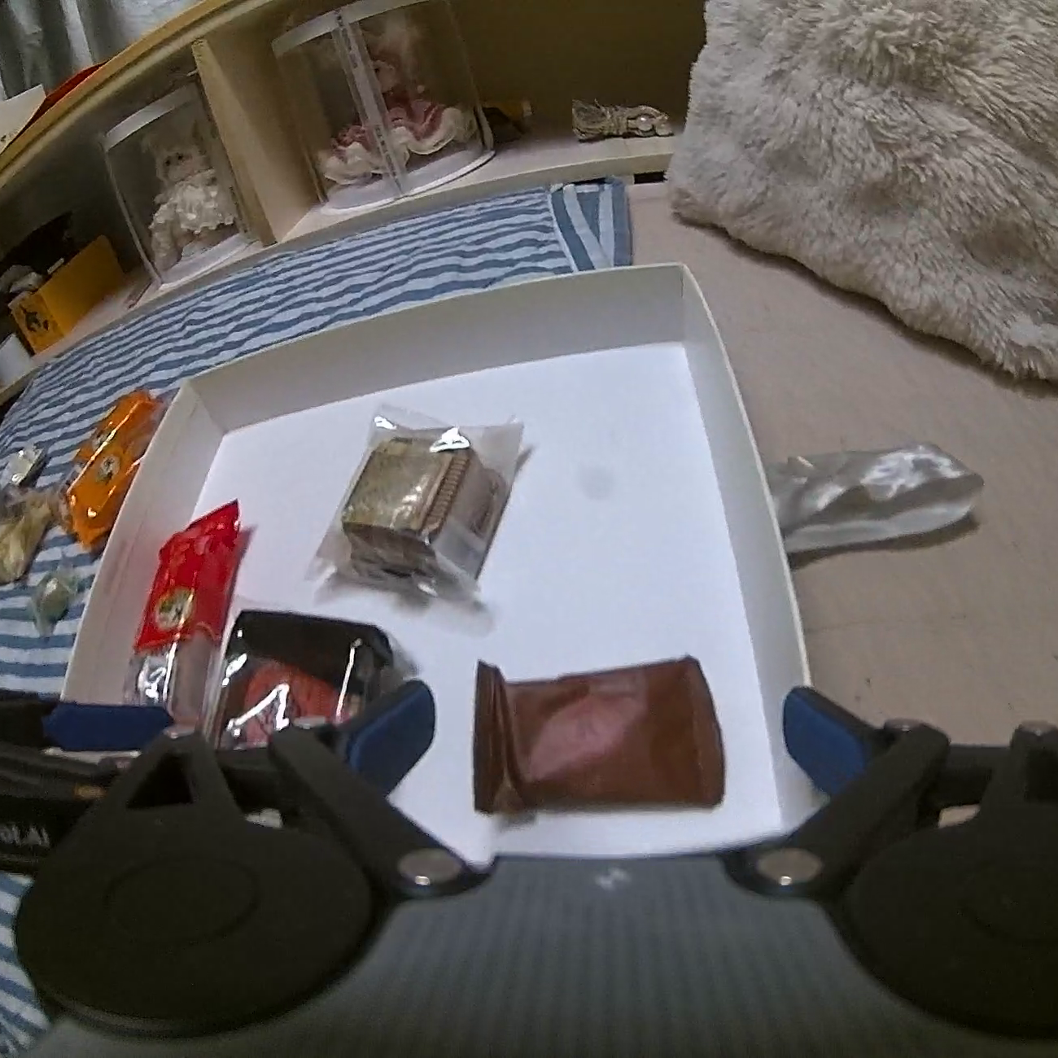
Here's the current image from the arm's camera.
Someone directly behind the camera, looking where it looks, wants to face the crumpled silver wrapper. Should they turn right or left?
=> Right
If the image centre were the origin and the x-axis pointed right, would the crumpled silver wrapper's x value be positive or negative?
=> Positive
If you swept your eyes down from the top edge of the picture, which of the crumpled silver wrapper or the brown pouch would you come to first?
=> The crumpled silver wrapper
